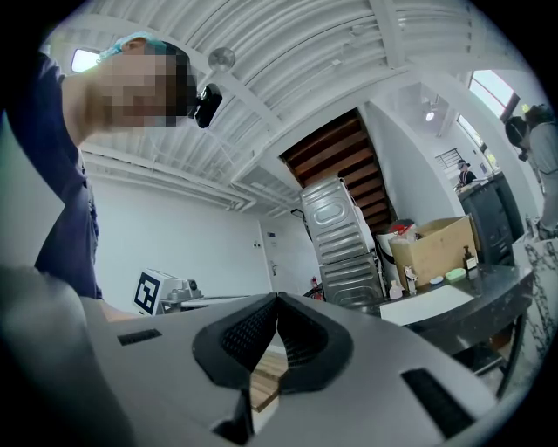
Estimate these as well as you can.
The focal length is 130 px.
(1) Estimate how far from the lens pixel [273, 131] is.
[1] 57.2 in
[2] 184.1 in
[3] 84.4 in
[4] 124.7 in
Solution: 1
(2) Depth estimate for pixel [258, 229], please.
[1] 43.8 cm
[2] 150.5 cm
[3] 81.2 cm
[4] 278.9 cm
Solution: 4
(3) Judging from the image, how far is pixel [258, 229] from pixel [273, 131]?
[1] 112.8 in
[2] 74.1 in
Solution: 2
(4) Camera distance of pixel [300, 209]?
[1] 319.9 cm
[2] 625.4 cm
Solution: 1
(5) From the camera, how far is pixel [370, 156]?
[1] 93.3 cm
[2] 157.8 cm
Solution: 2
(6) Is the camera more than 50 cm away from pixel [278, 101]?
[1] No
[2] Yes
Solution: 2
